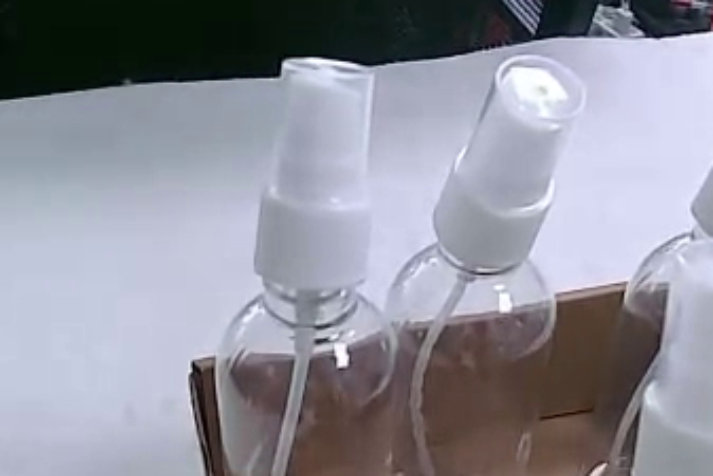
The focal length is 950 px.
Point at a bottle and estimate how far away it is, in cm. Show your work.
Position in the image: (305, 356)
Endpoints: (224, 341), (395, 349)
Apparent size = sqrt((395 - 224)^2 + (349 - 341)^2) = 171 px
Real size: about 3.8 cm
Distance = focal length * real size / apparent size = 950 * 3.8 / 171 = 21.1 cm
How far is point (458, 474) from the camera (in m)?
0.267
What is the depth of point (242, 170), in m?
0.443
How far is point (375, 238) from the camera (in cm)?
40.8
